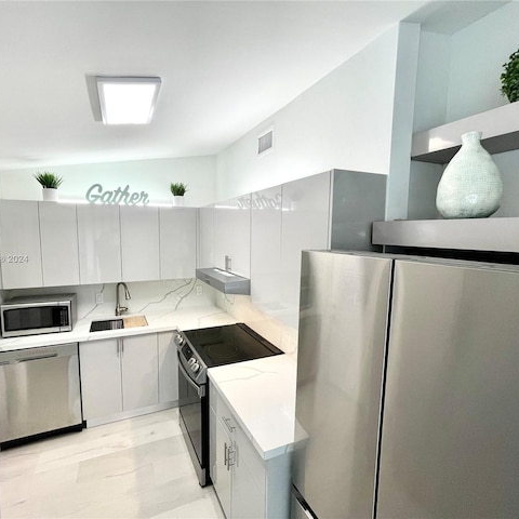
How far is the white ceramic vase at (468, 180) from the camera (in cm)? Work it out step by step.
Opposite edges: (468, 131), (468, 218)
Actual size ≈ 27.0 cm
Apparent size = 218 - 131 = 87 px
Focal length ≈ 280 px
Distance from the camera = focal length * actual size / apparent size = 280 * 27.0 / 87 = 86.9 cm
